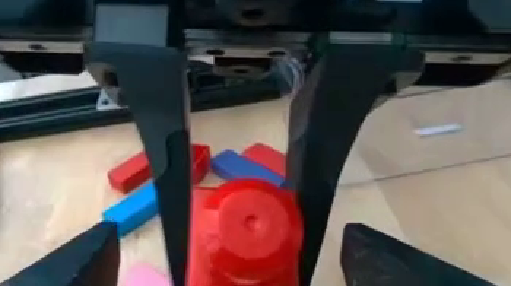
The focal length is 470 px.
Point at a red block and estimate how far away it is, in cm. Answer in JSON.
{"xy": [247, 222], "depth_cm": 11.4}
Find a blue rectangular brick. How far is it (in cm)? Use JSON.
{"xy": [133, 212], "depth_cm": 38.6}
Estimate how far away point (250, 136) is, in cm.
47.6
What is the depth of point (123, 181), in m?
0.43
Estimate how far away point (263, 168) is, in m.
0.41
